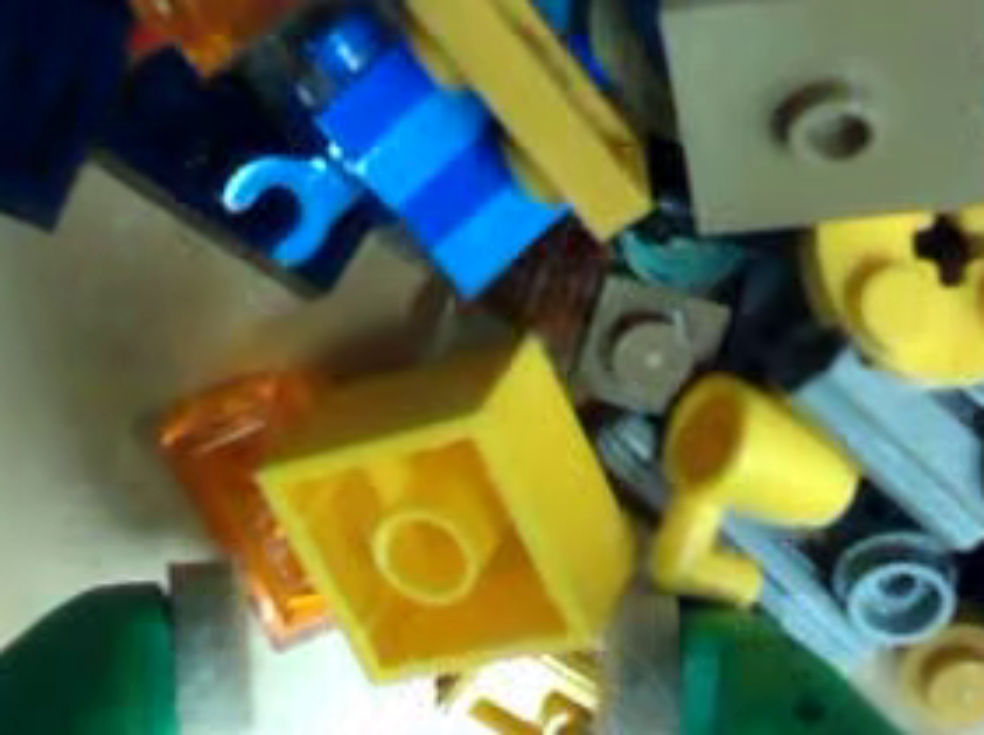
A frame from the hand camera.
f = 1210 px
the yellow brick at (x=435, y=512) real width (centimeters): 2.1
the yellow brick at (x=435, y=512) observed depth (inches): 3.2
